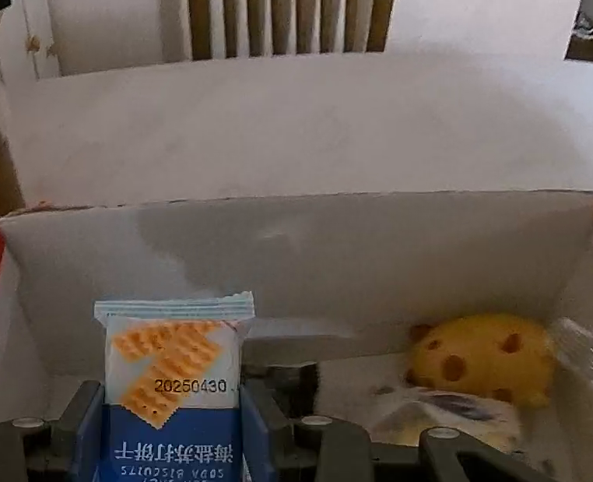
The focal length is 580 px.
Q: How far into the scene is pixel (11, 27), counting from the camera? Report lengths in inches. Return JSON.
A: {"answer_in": 23.2}
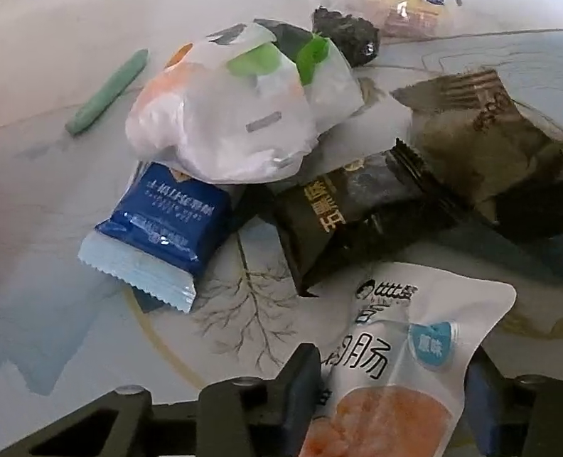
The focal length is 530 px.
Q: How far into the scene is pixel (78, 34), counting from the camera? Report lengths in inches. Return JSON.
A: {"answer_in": 15.8}
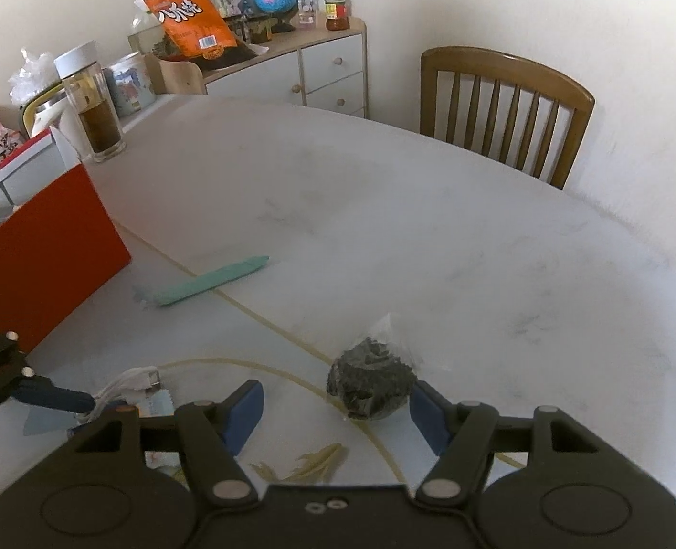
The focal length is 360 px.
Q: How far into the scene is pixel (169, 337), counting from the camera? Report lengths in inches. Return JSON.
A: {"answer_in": 9.2}
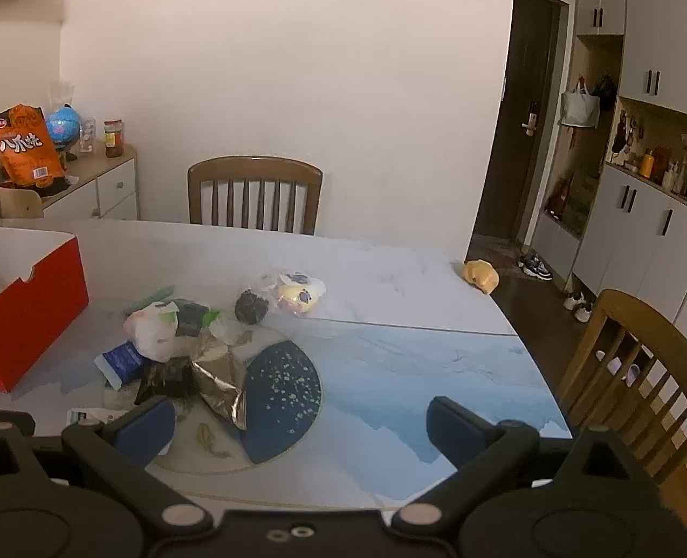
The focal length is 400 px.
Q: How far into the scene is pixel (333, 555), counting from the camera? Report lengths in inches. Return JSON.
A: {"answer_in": 1.8}
